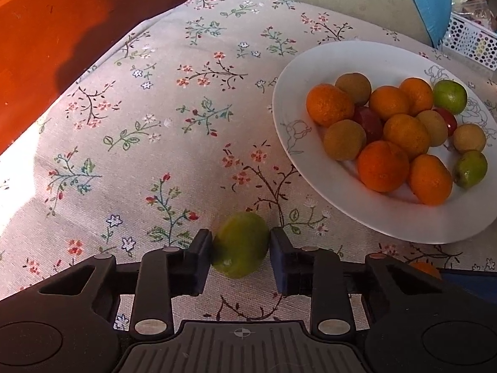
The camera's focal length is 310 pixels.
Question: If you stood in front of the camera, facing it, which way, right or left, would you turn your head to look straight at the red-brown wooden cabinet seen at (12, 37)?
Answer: right

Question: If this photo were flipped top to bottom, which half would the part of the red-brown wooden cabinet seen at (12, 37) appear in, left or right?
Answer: left

